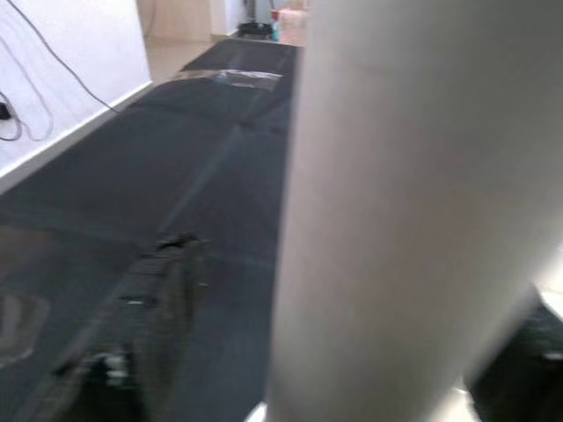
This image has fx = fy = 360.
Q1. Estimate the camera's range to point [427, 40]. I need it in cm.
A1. 3.3

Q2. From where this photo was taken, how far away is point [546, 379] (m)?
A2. 0.060

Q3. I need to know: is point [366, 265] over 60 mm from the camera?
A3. No

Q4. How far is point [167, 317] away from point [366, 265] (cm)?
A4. 4.5

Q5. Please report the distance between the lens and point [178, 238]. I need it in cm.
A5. 9.2

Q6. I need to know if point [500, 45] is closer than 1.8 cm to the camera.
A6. No

